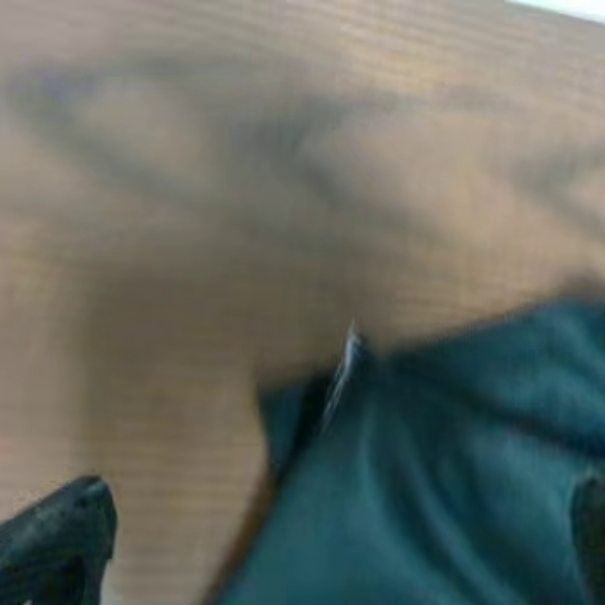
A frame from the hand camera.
**Question:** lateral delta fingertips to the blue-grey garment near column 440, row 443
**Answer:** Around 3.4 centimetres to the right.

**Question:** The blue-grey garment near column 440, row 443 — depth?
**Answer:** 19.4 centimetres or so.

